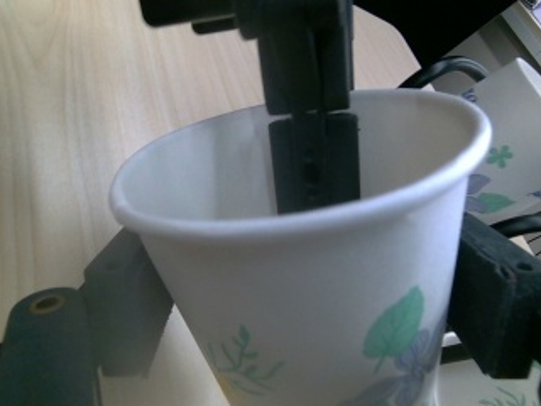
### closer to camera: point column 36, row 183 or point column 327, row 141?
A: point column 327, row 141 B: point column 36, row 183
A

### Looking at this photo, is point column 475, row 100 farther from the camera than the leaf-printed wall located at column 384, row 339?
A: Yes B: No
A

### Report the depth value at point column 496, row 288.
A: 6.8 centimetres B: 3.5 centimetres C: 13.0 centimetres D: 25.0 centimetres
A

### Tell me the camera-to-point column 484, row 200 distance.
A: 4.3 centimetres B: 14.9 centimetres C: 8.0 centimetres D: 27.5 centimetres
B

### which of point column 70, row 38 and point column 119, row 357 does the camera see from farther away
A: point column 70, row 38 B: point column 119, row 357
A

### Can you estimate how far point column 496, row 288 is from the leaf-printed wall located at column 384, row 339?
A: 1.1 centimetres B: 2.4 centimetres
B

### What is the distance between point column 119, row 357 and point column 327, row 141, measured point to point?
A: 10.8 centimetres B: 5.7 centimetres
B

